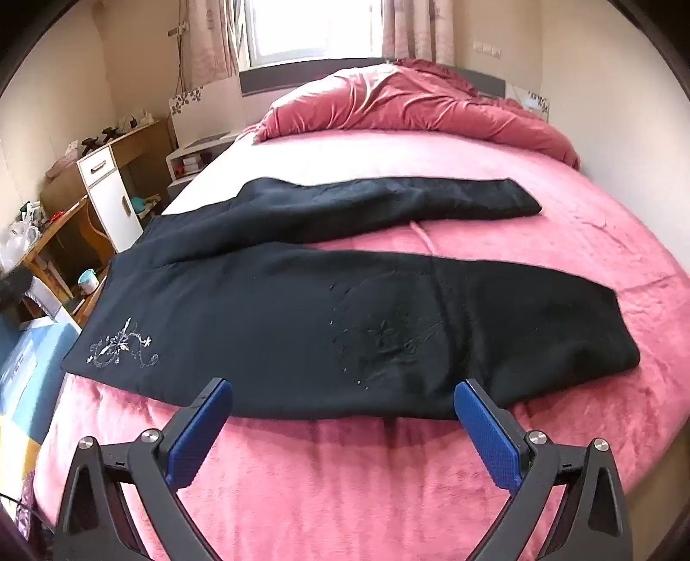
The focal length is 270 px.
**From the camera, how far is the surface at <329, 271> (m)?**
0.292

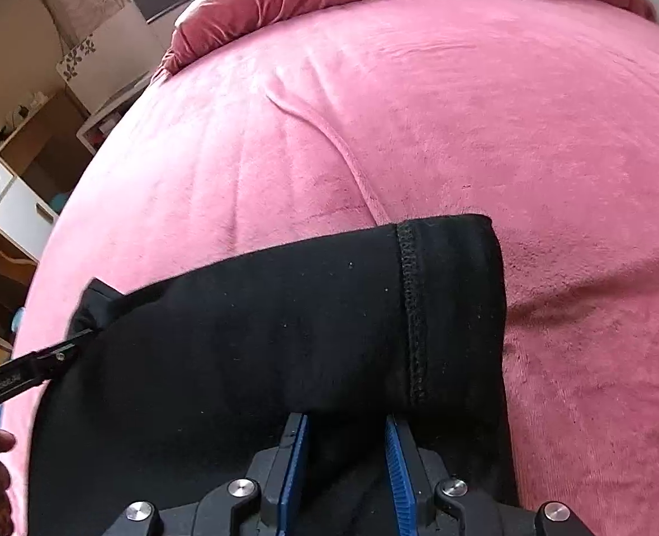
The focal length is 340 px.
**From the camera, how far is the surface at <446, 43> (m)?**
0.357

